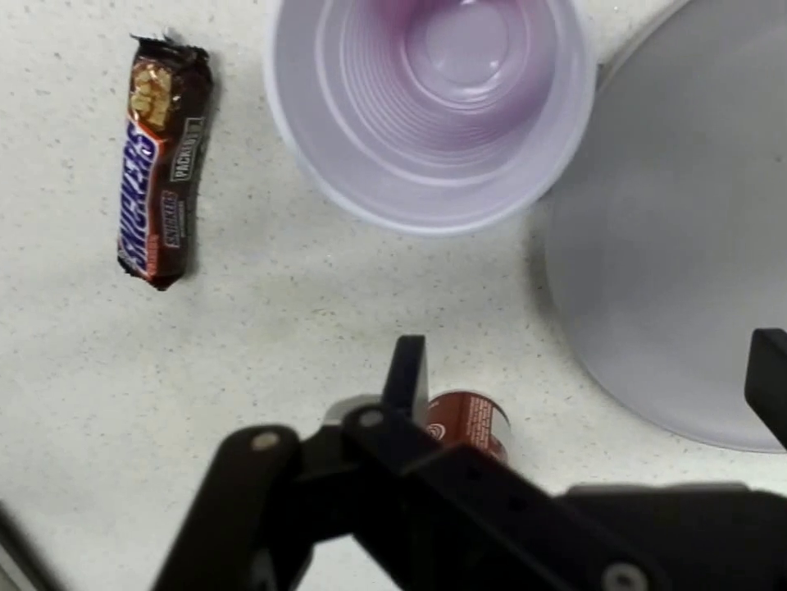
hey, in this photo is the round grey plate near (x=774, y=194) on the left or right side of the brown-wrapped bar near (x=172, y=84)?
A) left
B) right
B
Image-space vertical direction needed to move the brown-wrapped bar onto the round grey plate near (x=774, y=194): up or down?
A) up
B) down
B
